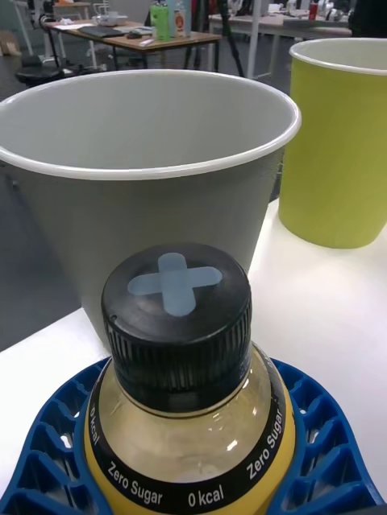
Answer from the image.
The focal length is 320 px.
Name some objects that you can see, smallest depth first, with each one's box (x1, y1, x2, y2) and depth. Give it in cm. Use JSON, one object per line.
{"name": "gray paper cup", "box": [0, 70, 301, 339], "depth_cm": 32.7}
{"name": "green paper cup", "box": [279, 39, 387, 248], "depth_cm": 39.8}
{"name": "green bottle", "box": [150, 2, 170, 41], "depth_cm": 190.6}
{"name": "wooden desk", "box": [45, 22, 222, 72], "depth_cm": 209.0}
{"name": "black laptop", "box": [79, 26, 123, 39], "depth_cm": 230.0}

